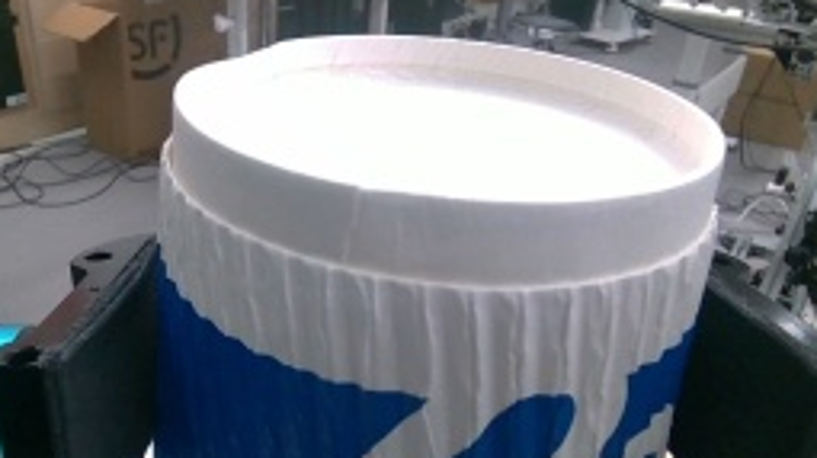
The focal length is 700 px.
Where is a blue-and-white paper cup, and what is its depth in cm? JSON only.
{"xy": [437, 216], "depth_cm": 5.9}
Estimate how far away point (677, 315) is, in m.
0.071
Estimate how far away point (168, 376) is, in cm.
8.3
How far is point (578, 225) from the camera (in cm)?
6.0
